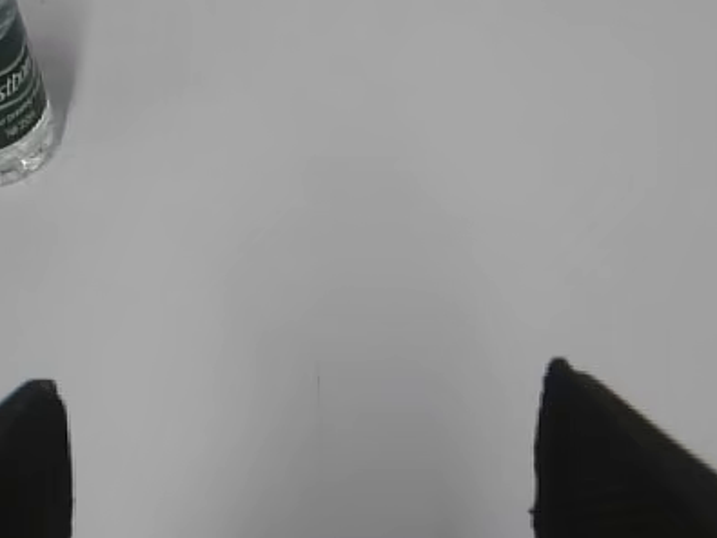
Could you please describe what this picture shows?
The picture shows a mostly bare, pale grey-white surface with part of a clear container bearing a dark label at the upper left and two dark gripper fingers at the lower corners.

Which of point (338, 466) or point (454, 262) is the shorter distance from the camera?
Point (338, 466) is closest.

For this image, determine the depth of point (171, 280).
Around 38.4 cm.

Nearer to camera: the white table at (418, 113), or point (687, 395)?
Point (687, 395) is the nearer one.

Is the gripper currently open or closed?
The gripper is open.

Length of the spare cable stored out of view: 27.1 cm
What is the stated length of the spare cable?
27.1 cm

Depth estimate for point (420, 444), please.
Estimated at 35.0 cm.

